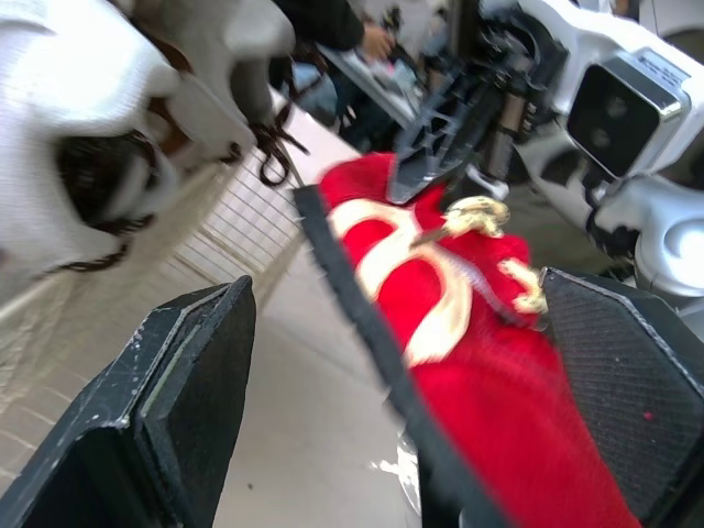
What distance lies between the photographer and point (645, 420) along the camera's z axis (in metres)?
0.067

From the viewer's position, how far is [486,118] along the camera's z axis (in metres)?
0.179

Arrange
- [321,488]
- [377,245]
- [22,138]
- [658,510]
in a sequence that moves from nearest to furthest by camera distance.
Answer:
[658,510], [22,138], [377,245], [321,488]

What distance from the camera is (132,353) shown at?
0.216 ft

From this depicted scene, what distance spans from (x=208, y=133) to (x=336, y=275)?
108 millimetres

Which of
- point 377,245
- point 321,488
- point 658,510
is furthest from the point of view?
point 321,488

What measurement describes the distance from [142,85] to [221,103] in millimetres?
87

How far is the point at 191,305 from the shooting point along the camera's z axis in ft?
0.261

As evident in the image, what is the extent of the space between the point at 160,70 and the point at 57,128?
0.102 ft

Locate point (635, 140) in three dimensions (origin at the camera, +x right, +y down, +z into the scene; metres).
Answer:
(0.106, -0.046, 0.162)

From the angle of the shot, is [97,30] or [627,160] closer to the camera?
[97,30]

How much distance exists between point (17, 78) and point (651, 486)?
14.7 centimetres

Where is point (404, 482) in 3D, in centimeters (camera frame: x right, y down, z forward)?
(4.2, 18.4, 36.1)

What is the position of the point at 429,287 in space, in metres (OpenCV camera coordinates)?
(0.024, 0.008, 0.141)

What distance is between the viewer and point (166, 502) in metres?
0.062

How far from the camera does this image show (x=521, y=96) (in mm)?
178

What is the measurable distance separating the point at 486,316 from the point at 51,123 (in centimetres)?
13.1

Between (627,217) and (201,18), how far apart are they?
0.262m

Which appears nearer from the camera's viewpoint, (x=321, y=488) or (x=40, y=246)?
(x=40, y=246)

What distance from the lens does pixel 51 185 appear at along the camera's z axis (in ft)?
0.368

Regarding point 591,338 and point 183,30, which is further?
point 183,30

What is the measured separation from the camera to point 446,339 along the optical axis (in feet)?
0.424

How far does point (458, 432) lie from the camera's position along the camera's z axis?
11.2 centimetres
